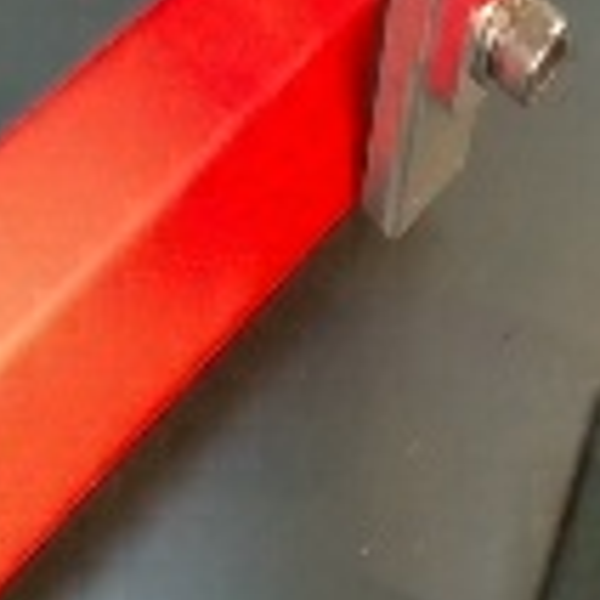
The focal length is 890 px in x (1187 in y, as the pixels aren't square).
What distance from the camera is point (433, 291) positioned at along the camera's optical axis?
0.548 feet

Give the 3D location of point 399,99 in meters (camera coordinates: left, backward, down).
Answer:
(-0.014, -0.128, -0.022)

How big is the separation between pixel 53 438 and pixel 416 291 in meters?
0.073

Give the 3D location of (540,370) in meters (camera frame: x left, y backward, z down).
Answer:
(-0.043, -0.162, 0.009)

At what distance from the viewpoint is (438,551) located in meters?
0.148

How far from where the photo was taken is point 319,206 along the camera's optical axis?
149 mm

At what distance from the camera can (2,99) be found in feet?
0.582

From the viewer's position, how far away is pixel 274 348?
0.526 ft

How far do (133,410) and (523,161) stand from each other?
0.296 ft

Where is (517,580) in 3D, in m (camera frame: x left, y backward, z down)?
(-0.035, -0.147, 0.034)

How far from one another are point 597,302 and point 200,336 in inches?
3.01

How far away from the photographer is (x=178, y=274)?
0.424 ft

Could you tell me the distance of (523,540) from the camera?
150 millimetres

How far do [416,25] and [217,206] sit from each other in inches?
1.35

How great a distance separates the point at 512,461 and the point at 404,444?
0.73 inches

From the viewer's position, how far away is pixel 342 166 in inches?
5.88

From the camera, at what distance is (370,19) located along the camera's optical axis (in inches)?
5.52

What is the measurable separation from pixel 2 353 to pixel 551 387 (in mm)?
96
